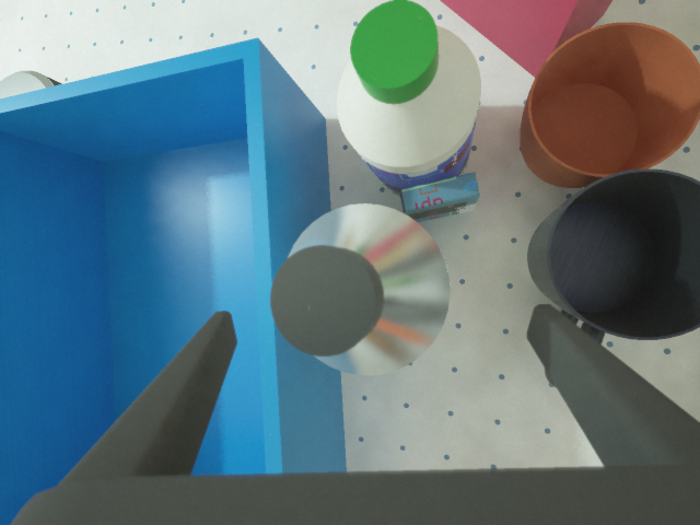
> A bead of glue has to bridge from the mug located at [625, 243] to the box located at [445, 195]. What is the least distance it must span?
4 cm.
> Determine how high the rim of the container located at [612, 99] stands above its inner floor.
5 cm.
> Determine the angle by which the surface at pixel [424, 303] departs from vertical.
33 deg.
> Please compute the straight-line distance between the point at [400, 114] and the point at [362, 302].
8 cm.
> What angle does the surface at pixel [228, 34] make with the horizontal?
0 deg.
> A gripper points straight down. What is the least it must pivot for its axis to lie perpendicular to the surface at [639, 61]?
85 deg.
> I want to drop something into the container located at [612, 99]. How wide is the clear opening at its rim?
7 cm.
